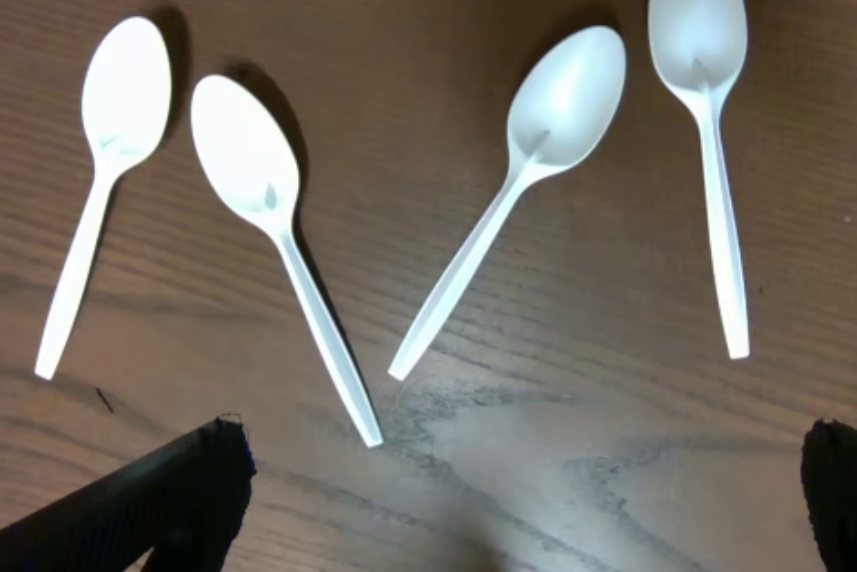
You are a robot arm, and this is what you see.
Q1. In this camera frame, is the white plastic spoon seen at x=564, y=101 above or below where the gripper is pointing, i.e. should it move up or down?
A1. Up.

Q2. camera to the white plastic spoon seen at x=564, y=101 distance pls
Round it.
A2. 9 in.

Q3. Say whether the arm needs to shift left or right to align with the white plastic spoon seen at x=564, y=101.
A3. Right.

